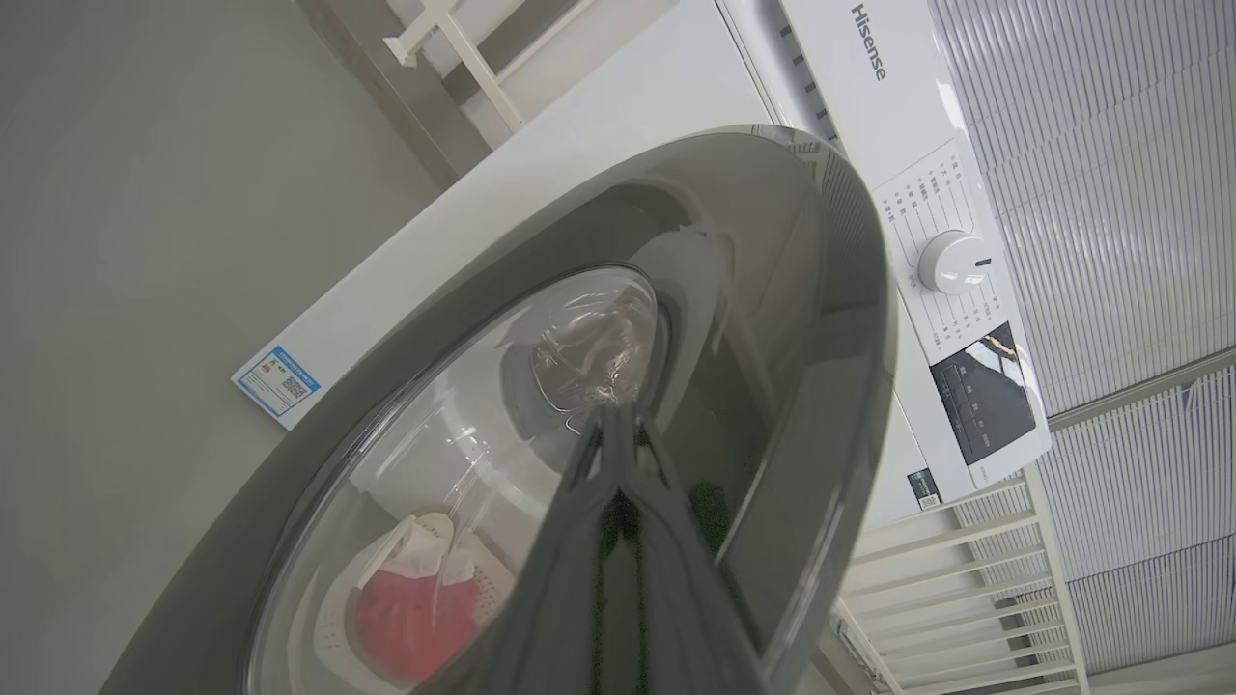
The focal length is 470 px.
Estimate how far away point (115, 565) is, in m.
0.429
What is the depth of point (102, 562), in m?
0.422
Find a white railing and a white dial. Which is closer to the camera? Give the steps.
White railing: at (967, 550), depth ≈ 159.7 cm
White dial: at (950, 261), depth ≈ 39.2 cm
Depths: 39.2 < 159.7
Closer: white dial
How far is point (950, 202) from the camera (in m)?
0.387
